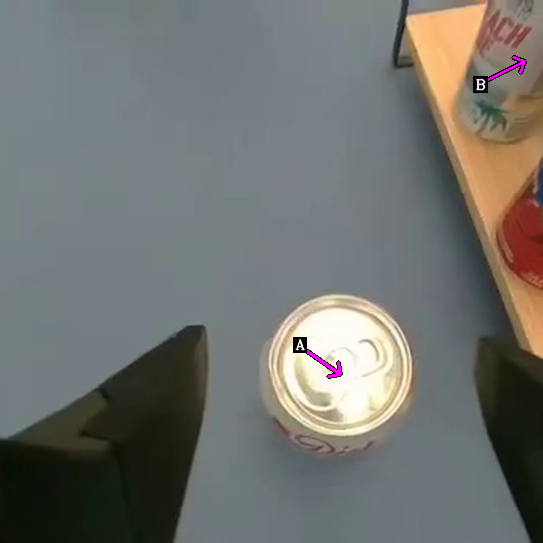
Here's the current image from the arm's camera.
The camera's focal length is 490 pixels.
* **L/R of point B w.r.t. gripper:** right
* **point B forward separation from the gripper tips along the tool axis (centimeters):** 20.1
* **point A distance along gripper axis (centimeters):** 6.6
